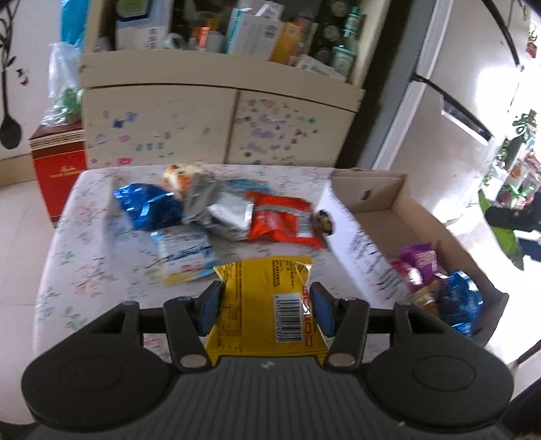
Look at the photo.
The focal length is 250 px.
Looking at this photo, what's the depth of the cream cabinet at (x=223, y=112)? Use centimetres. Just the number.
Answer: 39.8
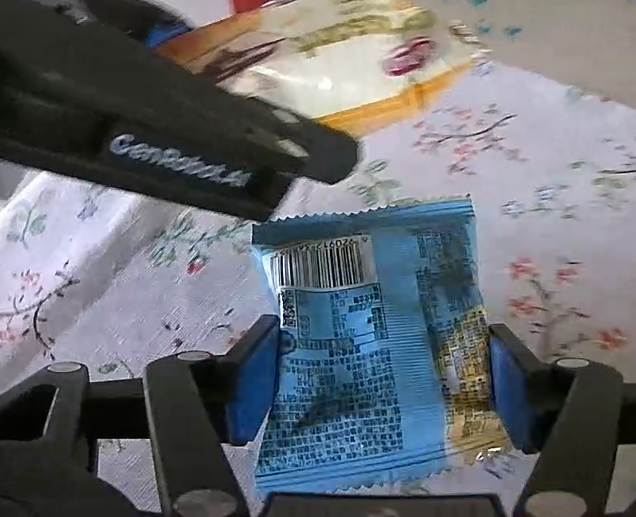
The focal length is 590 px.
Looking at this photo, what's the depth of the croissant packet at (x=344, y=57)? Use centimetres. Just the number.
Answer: 18.0
